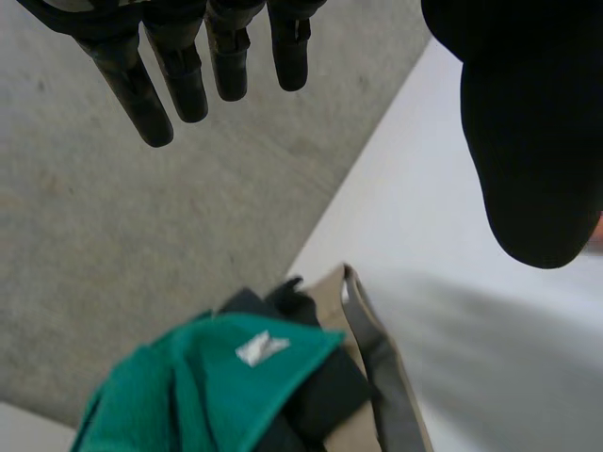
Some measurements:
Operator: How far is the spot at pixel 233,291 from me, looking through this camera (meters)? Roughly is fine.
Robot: It's about 0.66 meters away.
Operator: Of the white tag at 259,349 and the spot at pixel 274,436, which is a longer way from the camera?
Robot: The white tag at 259,349, I'd say.
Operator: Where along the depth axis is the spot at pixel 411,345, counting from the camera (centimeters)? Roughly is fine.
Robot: Estimated at 31 centimeters.
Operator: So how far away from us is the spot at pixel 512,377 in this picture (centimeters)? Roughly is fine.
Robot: About 22 centimeters.
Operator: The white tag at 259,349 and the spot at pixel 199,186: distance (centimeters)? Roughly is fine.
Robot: Roughly 39 centimeters in a straight line.
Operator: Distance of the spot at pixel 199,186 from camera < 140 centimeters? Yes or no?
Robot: yes
